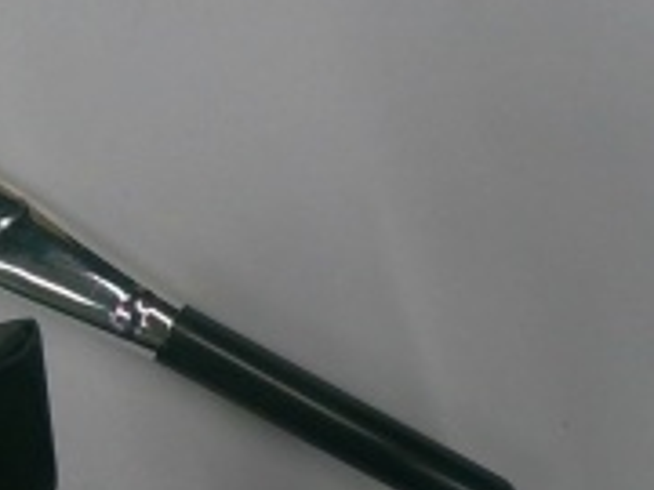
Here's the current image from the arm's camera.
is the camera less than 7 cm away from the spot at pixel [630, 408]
No.
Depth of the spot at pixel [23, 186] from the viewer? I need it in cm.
14.7 cm.
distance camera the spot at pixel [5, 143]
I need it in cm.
14.7 cm.
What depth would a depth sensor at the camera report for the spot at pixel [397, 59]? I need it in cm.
15.6 cm.
